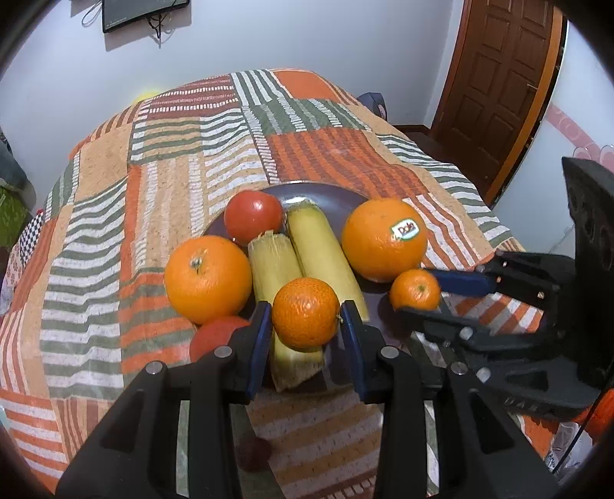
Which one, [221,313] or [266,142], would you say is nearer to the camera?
[221,313]

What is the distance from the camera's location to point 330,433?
0.393ft

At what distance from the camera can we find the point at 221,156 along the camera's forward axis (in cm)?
29.4

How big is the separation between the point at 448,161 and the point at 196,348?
2.065 m

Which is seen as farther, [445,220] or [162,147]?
[162,147]

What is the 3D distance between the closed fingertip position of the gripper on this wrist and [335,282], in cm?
3.6

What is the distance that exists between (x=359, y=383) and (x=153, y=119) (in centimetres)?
44.7

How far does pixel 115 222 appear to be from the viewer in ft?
0.725

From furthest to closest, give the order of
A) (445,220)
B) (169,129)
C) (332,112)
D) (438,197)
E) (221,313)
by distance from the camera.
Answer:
(332,112), (169,129), (438,197), (445,220), (221,313)

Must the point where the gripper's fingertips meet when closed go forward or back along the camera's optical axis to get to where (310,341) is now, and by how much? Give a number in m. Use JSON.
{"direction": "back", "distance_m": 0.024}

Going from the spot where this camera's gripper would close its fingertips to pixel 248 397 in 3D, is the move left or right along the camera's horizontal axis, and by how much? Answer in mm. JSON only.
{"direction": "left", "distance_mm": 19}

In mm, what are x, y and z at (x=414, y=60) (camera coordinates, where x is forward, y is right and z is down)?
(1201, 790, -1388)

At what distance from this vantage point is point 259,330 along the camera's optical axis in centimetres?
9.3

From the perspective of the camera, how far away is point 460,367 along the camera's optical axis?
62 millimetres

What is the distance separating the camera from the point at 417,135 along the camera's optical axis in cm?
177.5

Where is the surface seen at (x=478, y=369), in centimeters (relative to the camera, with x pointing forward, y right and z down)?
(7.8, 8.0, 5.7)

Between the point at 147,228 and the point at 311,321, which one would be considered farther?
the point at 147,228

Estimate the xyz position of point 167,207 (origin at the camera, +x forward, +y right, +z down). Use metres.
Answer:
(0.235, -0.162, -0.047)

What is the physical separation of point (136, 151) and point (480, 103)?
206.5cm

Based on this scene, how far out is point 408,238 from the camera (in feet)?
0.487

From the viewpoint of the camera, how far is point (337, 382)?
0.139 m

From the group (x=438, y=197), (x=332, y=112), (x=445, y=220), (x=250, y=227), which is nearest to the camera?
(x=250, y=227)

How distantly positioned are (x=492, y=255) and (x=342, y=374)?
23.0cm

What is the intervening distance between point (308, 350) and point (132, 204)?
27.1 centimetres

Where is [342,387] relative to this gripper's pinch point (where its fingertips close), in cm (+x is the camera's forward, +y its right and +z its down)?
(0.5, 2.3, 5.7)

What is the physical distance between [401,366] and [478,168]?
6.682 feet

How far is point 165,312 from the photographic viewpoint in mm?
165
